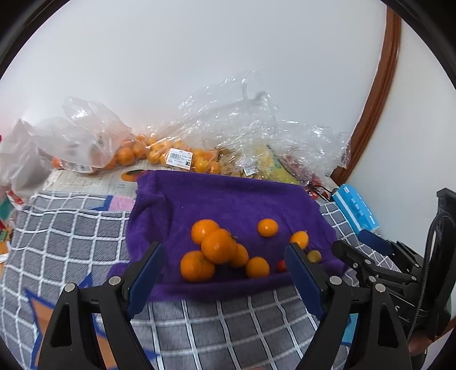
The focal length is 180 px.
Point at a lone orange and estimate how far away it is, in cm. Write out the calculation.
Pixel: (268, 227)
Edge pixels: (267, 218), (267, 237)
Span in the image = 237 − 218 = 19 px
True span ≈ 3.1 cm
Depth = focal length × true span ÷ span in the image = 180 × 3.1 ÷ 19 = 29.4 cm
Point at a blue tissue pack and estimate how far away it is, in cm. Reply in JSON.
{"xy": [356, 211], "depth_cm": 36.6}
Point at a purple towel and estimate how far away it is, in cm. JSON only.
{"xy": [228, 196], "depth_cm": 34.2}
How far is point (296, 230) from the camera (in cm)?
31.7
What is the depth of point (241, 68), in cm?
33.4
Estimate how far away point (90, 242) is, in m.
0.19
